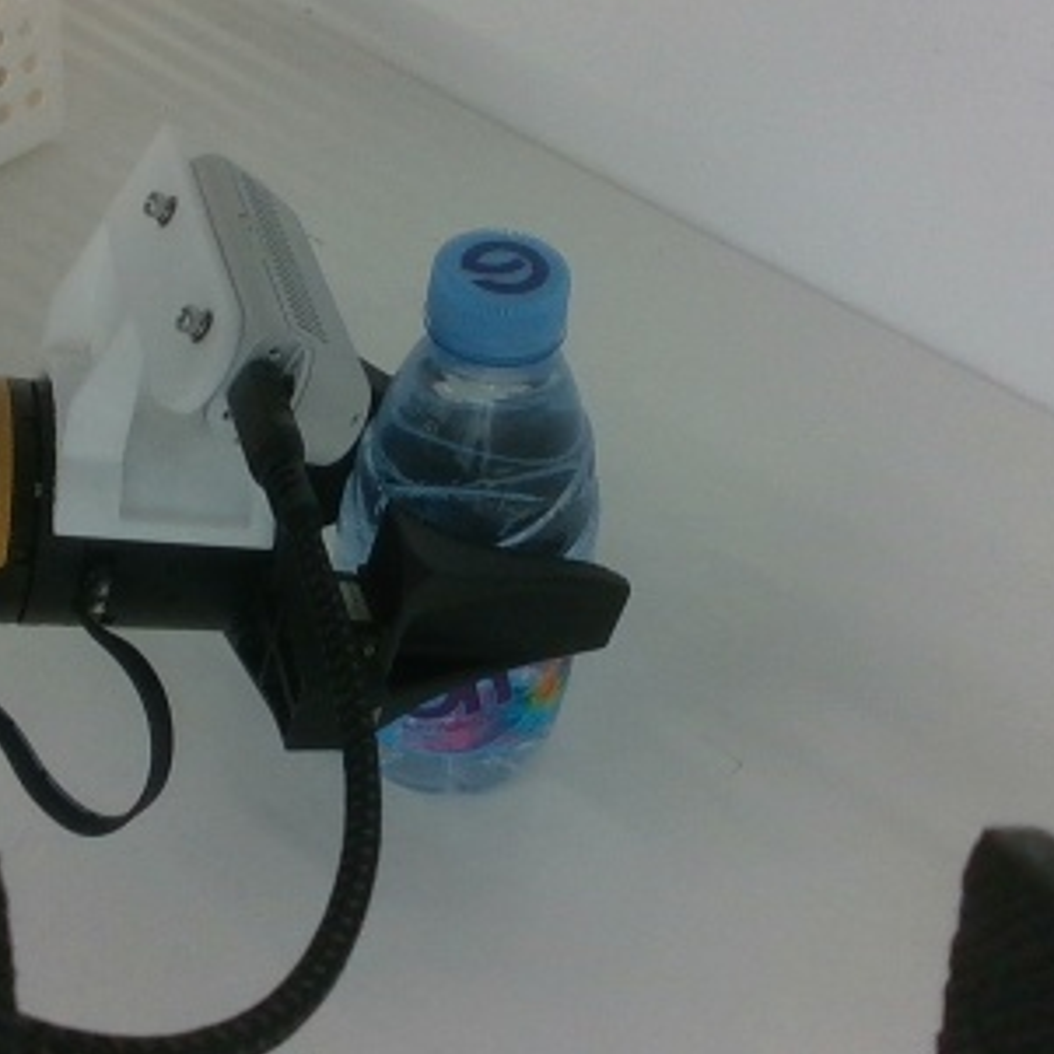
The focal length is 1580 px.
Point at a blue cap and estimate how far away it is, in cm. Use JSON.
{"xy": [495, 271], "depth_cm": 33.3}
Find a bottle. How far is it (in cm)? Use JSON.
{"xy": [481, 435], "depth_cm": 34.2}
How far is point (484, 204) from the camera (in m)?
0.641
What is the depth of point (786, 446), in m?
0.553
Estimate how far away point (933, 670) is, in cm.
48.7
